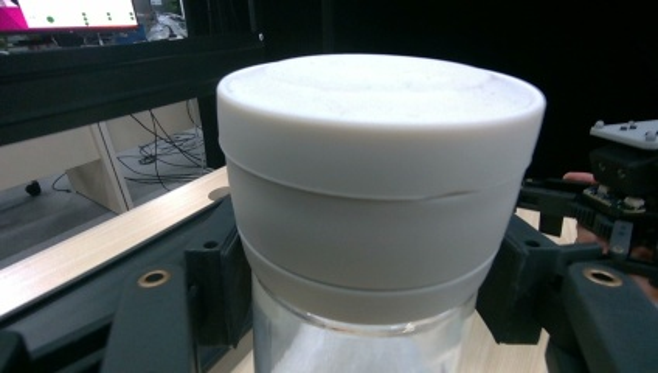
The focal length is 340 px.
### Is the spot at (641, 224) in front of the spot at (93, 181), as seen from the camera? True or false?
true

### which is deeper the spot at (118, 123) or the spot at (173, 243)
spot at (118, 123)

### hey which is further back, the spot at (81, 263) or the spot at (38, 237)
spot at (38, 237)

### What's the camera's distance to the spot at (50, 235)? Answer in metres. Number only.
1.53

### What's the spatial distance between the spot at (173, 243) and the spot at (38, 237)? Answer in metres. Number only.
1.59

